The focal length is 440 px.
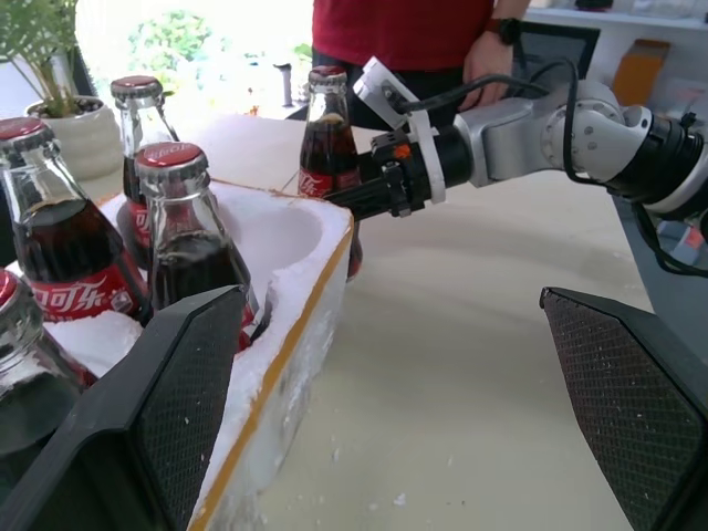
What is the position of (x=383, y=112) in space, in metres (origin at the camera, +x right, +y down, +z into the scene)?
(0.024, -0.126, 0.350)

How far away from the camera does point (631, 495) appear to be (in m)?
0.070

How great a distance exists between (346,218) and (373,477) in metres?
0.160

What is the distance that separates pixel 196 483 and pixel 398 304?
303 mm

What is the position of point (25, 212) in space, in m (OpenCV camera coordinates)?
(-0.154, -0.027, 0.203)

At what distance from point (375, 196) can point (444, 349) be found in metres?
0.126

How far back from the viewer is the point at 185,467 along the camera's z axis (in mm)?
69

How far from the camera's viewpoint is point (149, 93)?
0.256m

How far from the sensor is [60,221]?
0.685 ft

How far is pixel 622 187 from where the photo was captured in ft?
1.087

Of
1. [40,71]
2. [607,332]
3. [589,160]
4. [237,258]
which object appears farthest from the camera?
[40,71]

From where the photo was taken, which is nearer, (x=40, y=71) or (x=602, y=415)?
(x=602, y=415)

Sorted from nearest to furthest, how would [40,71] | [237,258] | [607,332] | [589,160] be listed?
[607,332]
[237,258]
[589,160]
[40,71]

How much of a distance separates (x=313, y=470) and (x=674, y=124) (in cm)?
34.3

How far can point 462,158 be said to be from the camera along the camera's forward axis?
1.102 ft

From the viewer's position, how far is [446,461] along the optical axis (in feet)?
0.859

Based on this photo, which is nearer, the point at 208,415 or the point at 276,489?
the point at 208,415

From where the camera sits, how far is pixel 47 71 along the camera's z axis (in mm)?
491

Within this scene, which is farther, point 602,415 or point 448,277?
point 448,277

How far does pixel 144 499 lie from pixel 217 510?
4.91 inches

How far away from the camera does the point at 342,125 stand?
0.312m

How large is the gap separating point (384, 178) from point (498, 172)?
0.093 m

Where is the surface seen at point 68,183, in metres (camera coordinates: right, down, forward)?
(-0.141, -0.043, 0.213)
